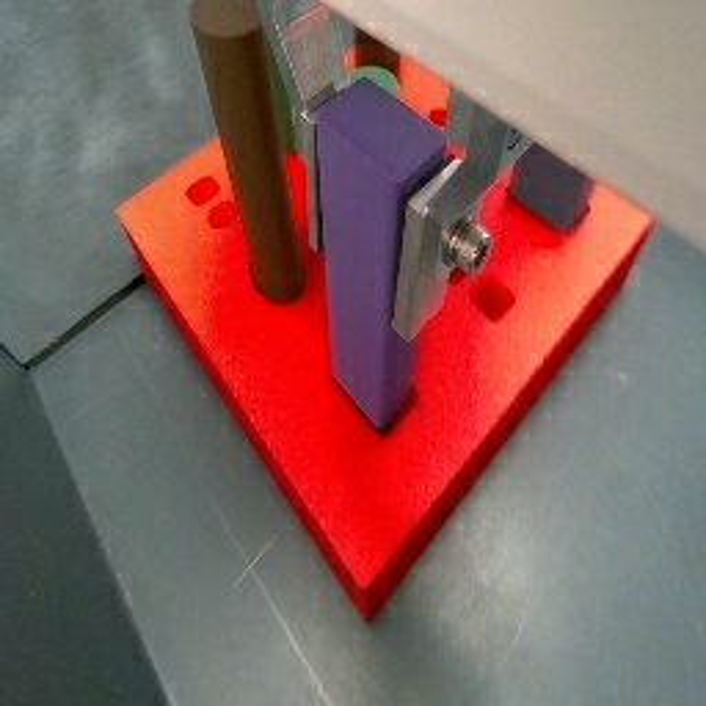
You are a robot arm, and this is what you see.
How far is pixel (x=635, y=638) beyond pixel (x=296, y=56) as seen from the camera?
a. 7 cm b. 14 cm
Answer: a. 7 cm
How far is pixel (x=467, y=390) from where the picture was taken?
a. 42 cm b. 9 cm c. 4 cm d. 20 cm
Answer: d. 20 cm
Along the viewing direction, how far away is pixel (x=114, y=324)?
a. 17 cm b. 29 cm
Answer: b. 29 cm
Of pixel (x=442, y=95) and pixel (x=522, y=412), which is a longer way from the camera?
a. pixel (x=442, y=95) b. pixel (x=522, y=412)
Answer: a. pixel (x=442, y=95)
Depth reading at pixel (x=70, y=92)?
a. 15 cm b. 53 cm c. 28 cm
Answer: c. 28 cm
